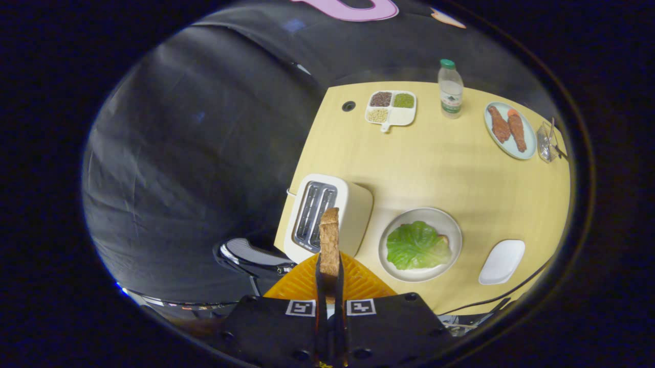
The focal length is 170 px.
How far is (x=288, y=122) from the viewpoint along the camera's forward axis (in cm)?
72.2

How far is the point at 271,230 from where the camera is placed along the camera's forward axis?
0.952 metres

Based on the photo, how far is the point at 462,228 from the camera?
0.300 m

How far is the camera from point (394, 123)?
42.7 cm

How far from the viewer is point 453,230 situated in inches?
11.86

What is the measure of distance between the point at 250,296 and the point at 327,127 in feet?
2.036

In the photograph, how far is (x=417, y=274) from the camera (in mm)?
327

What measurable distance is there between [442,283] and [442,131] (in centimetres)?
46.3

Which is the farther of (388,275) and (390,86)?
(390,86)

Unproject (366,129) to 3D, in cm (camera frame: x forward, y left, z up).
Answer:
(49.4, -10.6, 22.3)

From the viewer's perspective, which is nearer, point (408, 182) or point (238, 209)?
point (408, 182)

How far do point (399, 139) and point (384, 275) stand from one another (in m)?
0.430

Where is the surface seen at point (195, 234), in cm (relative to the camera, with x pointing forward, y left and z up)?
(59.4, 67.8, -24.9)

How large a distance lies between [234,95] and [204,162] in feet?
1.109

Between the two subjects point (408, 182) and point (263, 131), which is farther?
point (263, 131)

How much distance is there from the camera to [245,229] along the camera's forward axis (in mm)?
809

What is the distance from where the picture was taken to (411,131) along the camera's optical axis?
1.354 ft

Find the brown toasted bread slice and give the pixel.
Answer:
[329,245]
